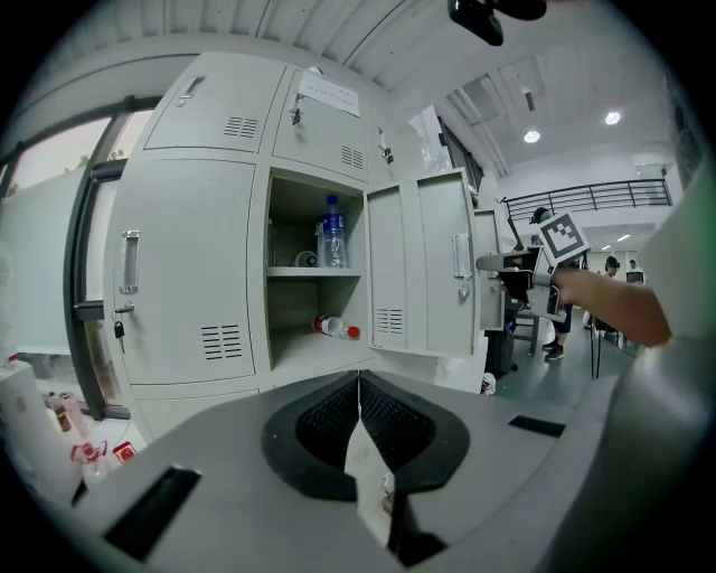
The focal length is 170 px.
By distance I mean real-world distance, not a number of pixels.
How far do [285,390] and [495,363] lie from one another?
177.0cm

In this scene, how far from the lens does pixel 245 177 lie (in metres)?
0.262

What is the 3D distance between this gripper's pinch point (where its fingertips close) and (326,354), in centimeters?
30.6

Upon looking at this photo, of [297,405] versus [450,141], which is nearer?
[297,405]

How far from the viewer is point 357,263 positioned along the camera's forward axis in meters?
0.492

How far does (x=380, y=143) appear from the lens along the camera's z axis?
1.536 ft

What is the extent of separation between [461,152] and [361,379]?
17.865 feet

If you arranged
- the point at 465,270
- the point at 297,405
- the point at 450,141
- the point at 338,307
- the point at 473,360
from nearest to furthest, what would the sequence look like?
the point at 297,405
the point at 465,270
the point at 338,307
the point at 473,360
the point at 450,141

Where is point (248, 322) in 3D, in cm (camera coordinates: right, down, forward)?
(-19.8, 6.4, 27.6)

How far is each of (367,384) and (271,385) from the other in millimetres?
297

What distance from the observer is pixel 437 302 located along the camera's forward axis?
353 millimetres

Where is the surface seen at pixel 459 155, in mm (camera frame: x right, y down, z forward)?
(2497, -3269, 3119)

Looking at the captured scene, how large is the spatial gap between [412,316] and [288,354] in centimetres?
31.2

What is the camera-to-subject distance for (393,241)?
404 mm

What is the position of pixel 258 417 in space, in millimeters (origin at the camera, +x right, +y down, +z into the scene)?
(-41, 54, 54)

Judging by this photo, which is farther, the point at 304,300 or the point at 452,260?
the point at 304,300

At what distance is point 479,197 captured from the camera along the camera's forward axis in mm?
1094

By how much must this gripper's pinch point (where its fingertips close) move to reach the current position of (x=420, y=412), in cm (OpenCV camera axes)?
(1.9, 0.0, -4.9)

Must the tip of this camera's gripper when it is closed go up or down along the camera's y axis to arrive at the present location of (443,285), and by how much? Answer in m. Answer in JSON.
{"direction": "up", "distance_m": 0.059}

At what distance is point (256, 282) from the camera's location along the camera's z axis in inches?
11.18

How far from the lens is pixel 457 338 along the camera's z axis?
0.332m

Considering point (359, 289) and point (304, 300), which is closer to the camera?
point (359, 289)

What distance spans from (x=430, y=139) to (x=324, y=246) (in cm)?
221.0

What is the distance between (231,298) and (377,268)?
1.106 ft

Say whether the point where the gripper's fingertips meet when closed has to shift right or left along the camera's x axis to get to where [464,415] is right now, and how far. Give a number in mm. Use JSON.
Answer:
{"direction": "right", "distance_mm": 37}

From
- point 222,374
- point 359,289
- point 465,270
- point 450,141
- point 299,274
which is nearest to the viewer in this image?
point 222,374

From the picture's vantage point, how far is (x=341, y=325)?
569 mm
